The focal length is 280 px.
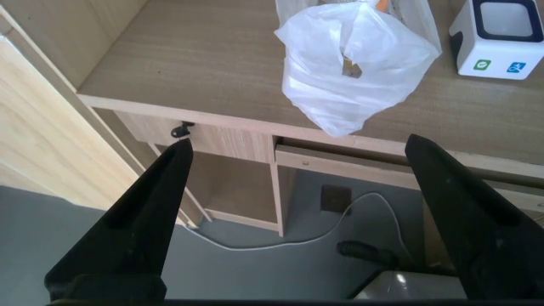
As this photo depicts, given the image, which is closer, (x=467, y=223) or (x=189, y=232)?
(x=467, y=223)

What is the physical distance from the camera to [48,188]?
933 mm

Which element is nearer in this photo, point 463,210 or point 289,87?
point 463,210

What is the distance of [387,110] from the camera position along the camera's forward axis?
39.6 cm

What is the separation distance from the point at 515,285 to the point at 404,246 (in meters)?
1.017

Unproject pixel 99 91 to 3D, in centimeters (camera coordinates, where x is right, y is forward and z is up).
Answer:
(-26.7, 43.3, 10.5)

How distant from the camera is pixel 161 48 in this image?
0.475 m

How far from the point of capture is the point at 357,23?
25.7 centimetres

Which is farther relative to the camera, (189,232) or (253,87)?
(189,232)

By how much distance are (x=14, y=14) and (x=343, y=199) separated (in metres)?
0.990

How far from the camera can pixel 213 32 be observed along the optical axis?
49.8cm

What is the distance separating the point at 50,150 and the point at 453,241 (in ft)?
2.558

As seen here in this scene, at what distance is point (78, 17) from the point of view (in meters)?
0.428

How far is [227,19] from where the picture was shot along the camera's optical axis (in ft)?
1.701

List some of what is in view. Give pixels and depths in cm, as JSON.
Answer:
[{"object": "shopping bag", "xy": [353, 63], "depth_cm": 28.6}]

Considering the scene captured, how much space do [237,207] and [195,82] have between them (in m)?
0.596

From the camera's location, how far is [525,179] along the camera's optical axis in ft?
1.370

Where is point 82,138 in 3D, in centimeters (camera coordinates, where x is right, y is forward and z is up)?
(-37.0, 54.3, 3.7)
